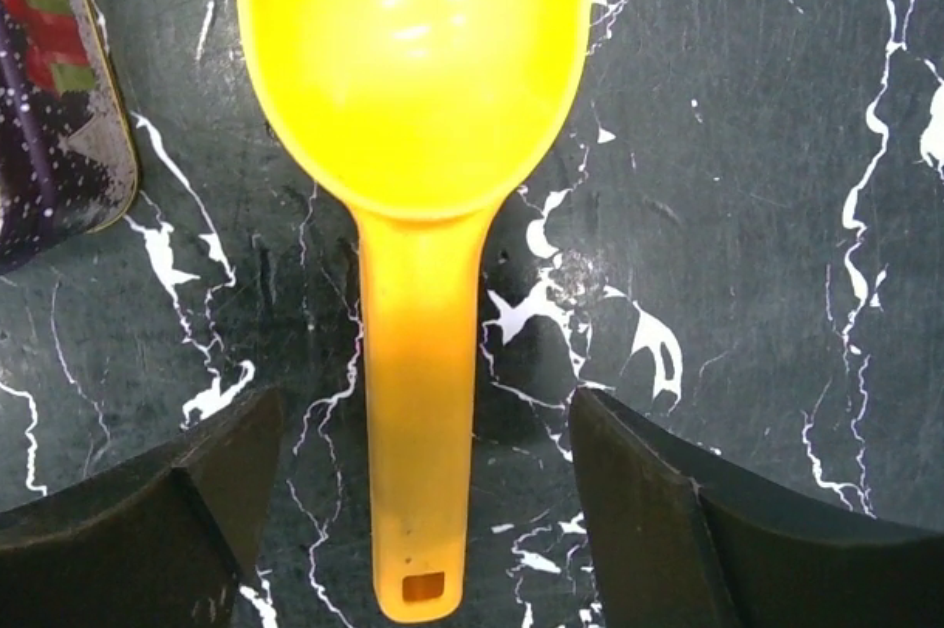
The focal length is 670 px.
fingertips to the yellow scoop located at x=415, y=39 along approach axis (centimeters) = 3.5
